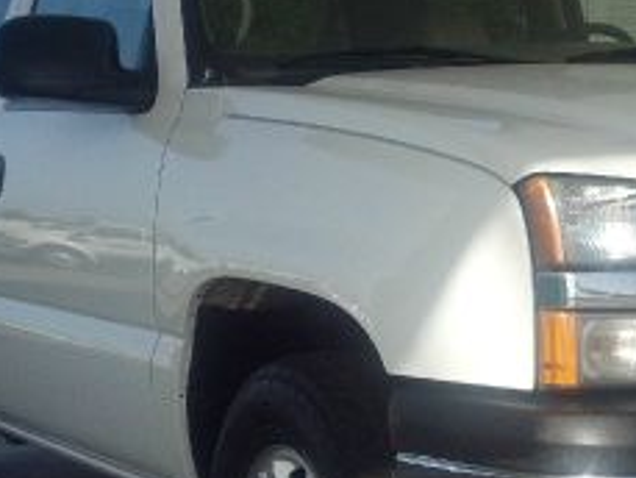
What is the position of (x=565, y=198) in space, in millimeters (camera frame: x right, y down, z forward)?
(424, -70, 3382)

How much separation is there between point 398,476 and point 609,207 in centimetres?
61

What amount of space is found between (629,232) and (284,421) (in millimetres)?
867

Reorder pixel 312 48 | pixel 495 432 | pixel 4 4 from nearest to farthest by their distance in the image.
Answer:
pixel 495 432 → pixel 312 48 → pixel 4 4

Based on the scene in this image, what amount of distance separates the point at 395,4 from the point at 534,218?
5.24 feet

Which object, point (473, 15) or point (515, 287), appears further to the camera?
point (473, 15)

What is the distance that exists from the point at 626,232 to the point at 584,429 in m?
0.37

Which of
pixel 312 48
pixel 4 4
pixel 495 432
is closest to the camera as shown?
pixel 495 432

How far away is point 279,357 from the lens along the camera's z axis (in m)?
4.23

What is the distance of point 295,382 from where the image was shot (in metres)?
3.86

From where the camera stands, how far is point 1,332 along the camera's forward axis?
537 centimetres

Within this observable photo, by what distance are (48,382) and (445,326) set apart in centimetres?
192

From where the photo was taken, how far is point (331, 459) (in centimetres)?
371

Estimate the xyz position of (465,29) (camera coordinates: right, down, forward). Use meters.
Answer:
(0.36, -0.52, 4.89)

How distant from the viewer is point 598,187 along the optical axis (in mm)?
3390

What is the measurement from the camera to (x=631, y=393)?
3290 millimetres

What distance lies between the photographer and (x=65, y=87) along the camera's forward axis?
182 inches

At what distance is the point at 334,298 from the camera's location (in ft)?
12.2

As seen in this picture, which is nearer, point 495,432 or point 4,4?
point 495,432

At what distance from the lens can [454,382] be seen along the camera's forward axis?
11.2ft

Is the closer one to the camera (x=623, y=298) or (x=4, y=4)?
(x=623, y=298)

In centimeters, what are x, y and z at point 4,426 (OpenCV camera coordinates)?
(-88, 53, 561)

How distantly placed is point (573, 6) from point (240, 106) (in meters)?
1.38
